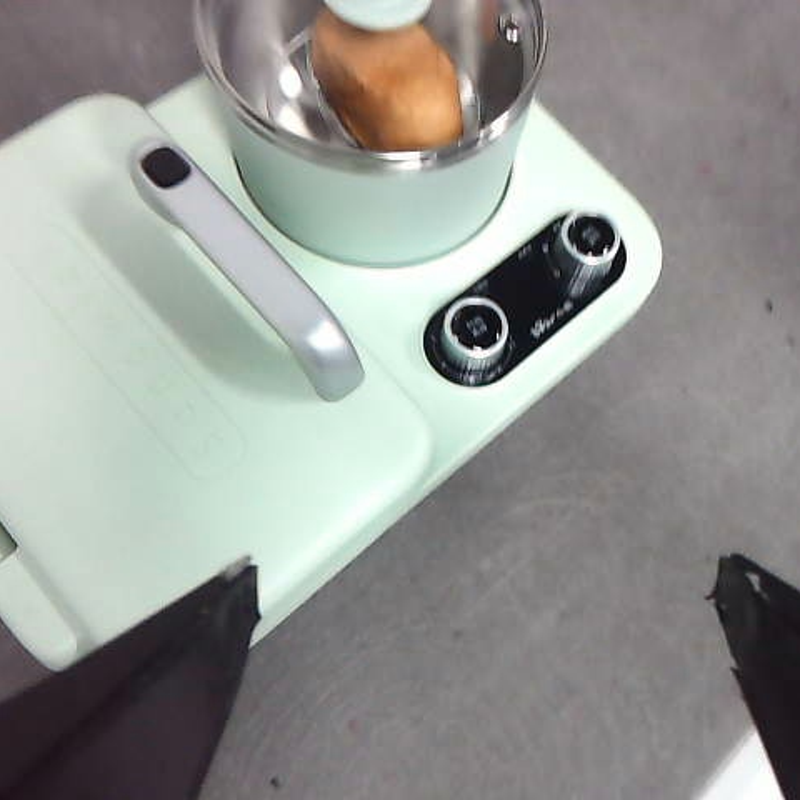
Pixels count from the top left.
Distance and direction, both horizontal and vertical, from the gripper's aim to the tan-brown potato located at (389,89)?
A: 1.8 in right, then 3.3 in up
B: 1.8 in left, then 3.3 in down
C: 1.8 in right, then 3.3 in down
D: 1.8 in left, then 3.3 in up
D
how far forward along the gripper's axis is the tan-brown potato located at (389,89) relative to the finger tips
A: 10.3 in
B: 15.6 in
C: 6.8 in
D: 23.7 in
A
